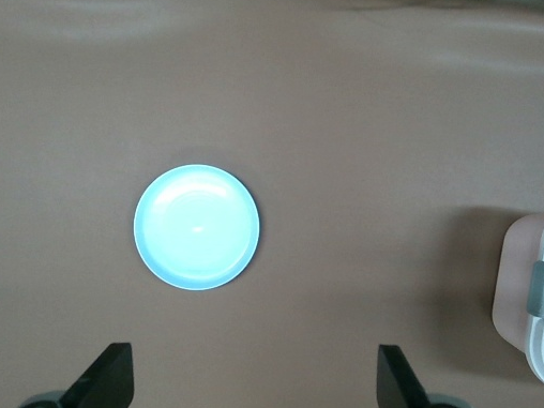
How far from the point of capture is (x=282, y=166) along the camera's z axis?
0.63 metres

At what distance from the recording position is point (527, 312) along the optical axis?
1.619ft

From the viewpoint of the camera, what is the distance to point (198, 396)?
629 mm

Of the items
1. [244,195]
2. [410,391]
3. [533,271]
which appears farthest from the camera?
[244,195]

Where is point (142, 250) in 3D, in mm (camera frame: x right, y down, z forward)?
(-192, 69, 620)

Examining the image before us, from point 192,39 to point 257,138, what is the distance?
0.18 meters

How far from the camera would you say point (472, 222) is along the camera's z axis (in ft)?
2.05

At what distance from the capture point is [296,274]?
62.9 cm

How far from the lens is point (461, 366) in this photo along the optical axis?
2.042 feet

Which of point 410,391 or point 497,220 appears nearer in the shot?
point 410,391

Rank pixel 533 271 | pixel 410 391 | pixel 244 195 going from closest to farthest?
pixel 410 391 → pixel 533 271 → pixel 244 195

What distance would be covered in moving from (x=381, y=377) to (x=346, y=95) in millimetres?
547

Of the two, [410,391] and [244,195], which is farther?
[244,195]

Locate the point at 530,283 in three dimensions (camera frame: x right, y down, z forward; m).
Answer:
(0.308, 0.095, 0.483)

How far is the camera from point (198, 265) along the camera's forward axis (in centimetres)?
62.8

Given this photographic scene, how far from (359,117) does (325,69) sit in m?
0.09

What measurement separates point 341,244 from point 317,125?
18.4 centimetres

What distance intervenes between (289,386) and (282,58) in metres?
0.50

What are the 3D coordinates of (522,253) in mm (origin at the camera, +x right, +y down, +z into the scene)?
(333, 66, 541)

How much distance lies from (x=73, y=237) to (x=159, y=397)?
27.8 centimetres

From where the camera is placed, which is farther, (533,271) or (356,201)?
(356,201)

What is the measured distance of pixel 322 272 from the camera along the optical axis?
0.63 m

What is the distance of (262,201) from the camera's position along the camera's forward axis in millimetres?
632
